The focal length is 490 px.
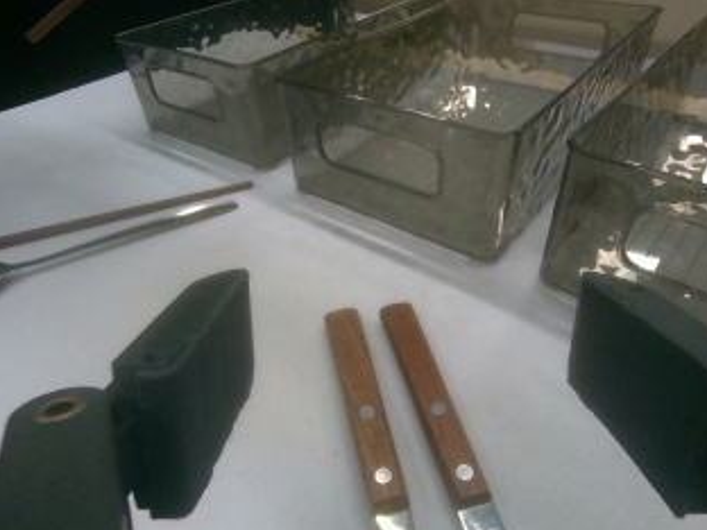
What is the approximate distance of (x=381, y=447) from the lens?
177 mm

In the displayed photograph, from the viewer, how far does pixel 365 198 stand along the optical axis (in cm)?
30.0

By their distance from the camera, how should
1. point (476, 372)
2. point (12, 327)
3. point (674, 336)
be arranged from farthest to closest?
1. point (12, 327)
2. point (476, 372)
3. point (674, 336)

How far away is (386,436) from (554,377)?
82 mm

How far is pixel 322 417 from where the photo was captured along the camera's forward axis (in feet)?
0.667

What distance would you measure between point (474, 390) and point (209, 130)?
28.0cm

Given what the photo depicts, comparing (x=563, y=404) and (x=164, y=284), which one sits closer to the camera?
(x=563, y=404)

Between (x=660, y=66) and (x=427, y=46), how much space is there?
192mm

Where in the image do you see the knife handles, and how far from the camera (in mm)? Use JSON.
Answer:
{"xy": [431, 388], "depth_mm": 199}

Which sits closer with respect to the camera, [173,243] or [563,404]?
[563,404]

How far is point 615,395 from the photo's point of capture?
85 millimetres

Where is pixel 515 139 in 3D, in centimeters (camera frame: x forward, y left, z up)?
(22.0, -7.3, 5.7)

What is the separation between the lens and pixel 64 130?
1.464ft

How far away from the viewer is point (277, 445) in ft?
0.641

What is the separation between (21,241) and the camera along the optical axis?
1.038 ft

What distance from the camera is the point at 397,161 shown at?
1.162 feet

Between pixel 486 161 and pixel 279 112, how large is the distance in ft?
0.563

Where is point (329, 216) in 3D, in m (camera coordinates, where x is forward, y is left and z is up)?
(0.315, 0.015, 0.031)
